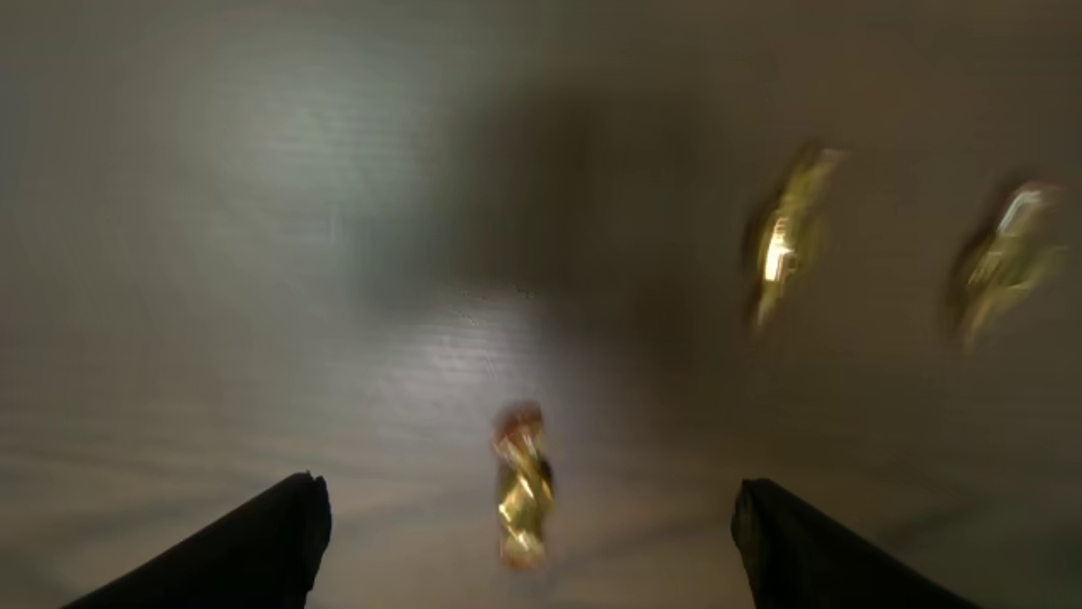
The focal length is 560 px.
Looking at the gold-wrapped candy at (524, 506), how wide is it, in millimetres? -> roughly 20 millimetres
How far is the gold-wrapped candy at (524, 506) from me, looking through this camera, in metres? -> roughly 0.218 metres
